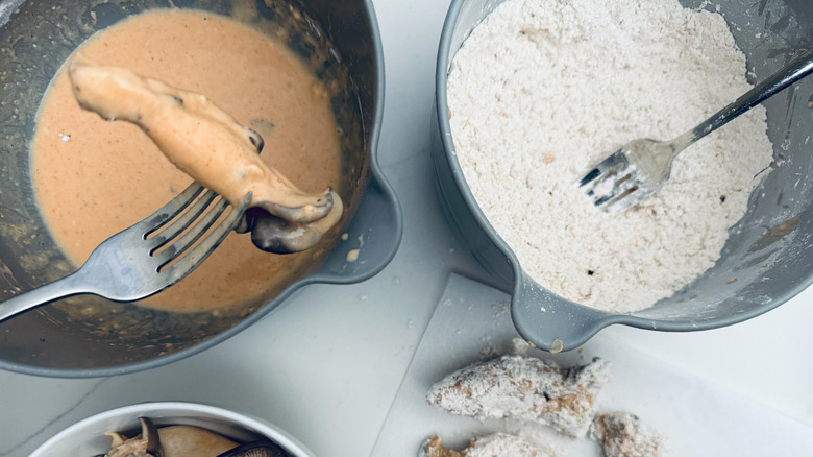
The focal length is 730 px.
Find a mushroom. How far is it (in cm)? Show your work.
Pixel: (211, 151)
Opposite edges: (75, 57), (325, 231)
Apparent size = √((325 − 75)² + (231 − 57)²) = 305 px
True size ≈ 11.6 cm
Distance from the camera = focal length × true size ÷ apparent size = 730 × 11.6 ÷ 305 = 27.8 cm
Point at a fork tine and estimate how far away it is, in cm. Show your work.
Pixel: (207, 243)
Opposite edges: (172, 278), (250, 200)
Apparent size = √((250 − 172)² + (278 − 200)²) = 110 px
True size ≈ 4.1 cm
Distance from the camera = focal length × true size ÷ apparent size = 730 × 4.1 ÷ 110 = 27.2 cm
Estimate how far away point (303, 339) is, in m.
0.364
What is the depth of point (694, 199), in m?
0.349
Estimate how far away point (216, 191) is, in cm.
28.4
